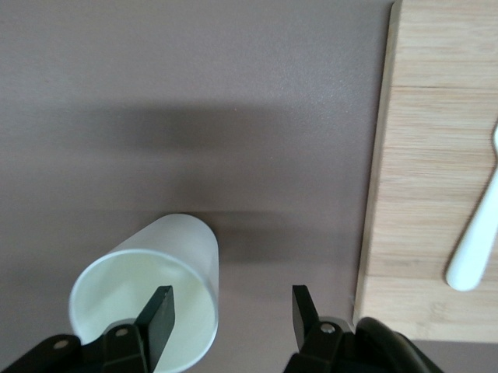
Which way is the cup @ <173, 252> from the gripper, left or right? left
